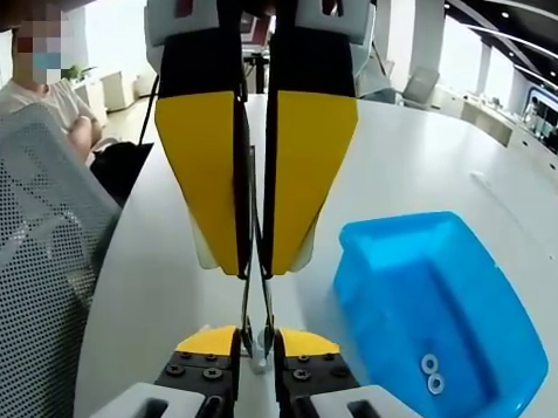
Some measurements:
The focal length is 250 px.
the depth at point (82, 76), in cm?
243.9 cm.
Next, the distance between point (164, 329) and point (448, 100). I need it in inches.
140.4 in.
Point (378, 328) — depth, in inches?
4.6 in.
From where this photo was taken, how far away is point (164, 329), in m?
0.139 m.
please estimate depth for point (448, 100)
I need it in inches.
95.3 in.
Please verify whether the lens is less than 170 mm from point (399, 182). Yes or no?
No.
